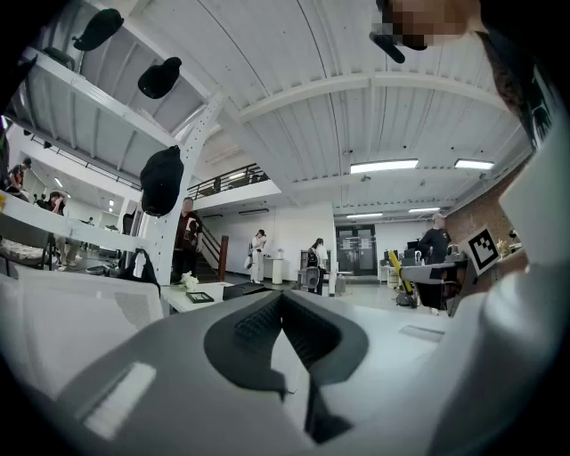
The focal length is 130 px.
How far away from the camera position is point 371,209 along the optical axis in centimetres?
420.9

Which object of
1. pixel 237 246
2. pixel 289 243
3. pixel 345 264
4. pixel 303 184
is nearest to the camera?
pixel 303 184

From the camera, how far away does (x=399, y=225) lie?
15.647ft

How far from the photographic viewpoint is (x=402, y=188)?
297.0 centimetres

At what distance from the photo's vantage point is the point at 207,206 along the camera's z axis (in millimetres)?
4354

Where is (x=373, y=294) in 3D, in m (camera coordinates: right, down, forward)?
(2.706, 2.096, 3.223)

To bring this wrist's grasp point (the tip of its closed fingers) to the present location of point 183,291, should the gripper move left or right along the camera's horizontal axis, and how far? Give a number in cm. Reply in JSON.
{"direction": "left", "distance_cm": 59.6}

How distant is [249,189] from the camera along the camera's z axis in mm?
3744

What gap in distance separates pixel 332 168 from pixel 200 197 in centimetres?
470.9

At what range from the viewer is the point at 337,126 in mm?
1660

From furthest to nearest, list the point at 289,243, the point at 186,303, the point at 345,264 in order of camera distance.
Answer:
the point at 345,264, the point at 289,243, the point at 186,303

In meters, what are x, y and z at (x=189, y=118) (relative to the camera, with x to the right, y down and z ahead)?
(-3.702, -4.227, 3.824)

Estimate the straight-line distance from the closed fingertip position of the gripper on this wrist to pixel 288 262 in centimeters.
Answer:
412.8

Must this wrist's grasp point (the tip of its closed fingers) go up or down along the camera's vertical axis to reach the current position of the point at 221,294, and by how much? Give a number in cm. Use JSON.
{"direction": "down", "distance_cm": 39.8}

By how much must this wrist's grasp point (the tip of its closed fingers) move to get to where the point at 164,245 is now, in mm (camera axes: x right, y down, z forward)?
(-791, 91, 602)

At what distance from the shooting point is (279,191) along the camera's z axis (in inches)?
132.79

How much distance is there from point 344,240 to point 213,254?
17.231ft

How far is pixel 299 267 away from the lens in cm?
391.5

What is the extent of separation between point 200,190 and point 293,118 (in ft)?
16.73

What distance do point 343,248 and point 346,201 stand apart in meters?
2.39

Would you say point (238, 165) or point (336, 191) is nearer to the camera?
point (336, 191)

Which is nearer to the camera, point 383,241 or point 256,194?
point 256,194

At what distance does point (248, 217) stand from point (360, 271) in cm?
517.5

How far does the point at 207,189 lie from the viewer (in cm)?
488.9

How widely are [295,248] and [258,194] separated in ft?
6.48

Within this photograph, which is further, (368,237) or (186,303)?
(368,237)

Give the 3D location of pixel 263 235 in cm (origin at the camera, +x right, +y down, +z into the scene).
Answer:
(-56.5, 35.3, 392.7)
